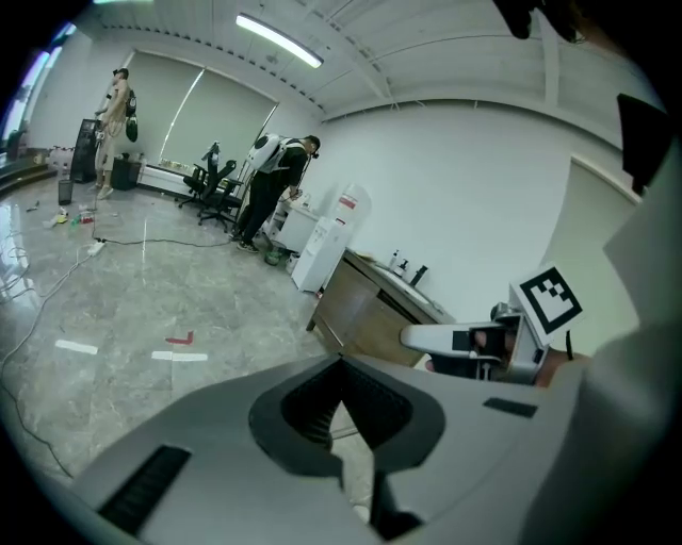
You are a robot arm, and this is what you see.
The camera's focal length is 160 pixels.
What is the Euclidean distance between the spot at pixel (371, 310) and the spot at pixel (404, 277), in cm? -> approx. 58.2 cm
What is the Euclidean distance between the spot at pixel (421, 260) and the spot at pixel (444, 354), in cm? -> approx. 124.7 cm
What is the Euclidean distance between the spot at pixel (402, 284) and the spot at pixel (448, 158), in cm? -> approx. 125.4 cm
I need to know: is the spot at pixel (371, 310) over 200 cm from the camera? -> nope
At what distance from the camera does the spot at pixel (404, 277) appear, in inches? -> approx. 51.4 in
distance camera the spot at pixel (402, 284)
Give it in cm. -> approx. 107.1 cm
